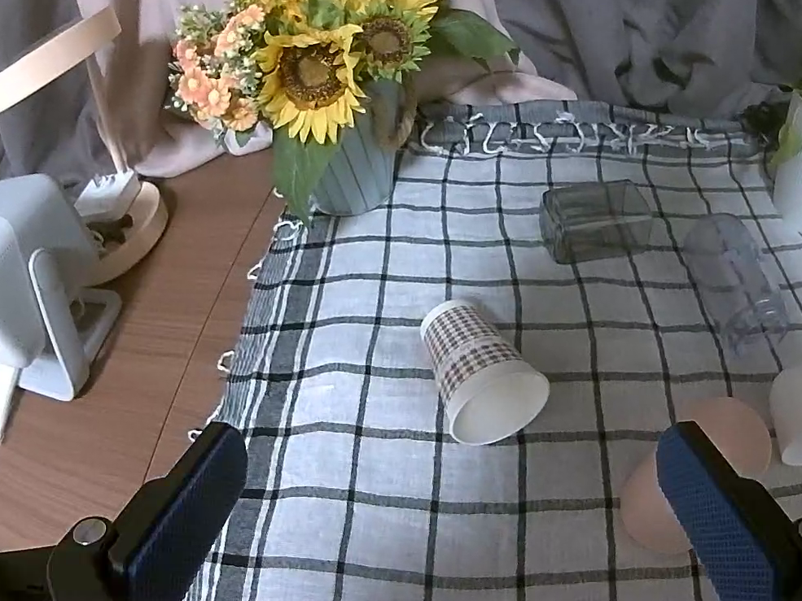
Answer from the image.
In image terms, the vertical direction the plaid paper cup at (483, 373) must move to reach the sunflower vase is up.
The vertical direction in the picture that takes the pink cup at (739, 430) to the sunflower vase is up.
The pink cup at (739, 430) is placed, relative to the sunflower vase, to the right in this shot.
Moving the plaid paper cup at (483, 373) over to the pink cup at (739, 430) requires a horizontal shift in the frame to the right.
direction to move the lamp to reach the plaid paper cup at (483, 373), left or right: right
